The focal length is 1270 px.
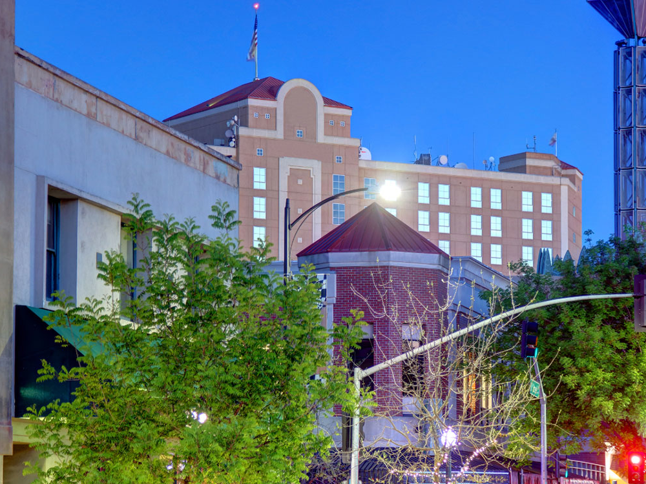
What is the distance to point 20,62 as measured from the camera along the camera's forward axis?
2553 cm

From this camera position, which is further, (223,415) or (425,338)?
(425,338)

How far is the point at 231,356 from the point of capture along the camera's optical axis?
19.0 m

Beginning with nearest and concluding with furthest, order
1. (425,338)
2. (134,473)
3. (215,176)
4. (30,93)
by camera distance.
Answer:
1. (134,473)
2. (30,93)
3. (215,176)
4. (425,338)

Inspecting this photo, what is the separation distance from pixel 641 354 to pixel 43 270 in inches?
981

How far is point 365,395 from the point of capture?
2204 cm

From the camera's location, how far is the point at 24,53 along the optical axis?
25408 millimetres

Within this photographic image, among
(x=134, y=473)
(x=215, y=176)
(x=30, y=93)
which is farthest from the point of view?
(x=215, y=176)

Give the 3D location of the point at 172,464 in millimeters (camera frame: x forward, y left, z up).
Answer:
(18533, 2207, -3267)

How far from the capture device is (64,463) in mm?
18987

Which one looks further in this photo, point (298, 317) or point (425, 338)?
point (425, 338)

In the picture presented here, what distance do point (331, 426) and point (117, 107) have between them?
2213 centimetres

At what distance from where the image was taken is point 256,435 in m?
19.0

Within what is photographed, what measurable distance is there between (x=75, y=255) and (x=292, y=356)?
881cm

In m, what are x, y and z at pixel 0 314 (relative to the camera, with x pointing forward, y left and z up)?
(24.03, 6.04, -1.37)

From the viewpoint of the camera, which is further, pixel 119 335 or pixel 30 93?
pixel 30 93

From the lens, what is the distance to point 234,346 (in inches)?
749

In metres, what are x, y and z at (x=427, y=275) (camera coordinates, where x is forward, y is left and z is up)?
(49.06, -4.07, -1.29)

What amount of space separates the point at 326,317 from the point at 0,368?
87.9 ft

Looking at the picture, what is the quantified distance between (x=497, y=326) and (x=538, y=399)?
120 inches

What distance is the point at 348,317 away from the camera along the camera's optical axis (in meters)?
19.8

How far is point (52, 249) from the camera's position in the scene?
2674 centimetres

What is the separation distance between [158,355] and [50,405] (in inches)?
74.8
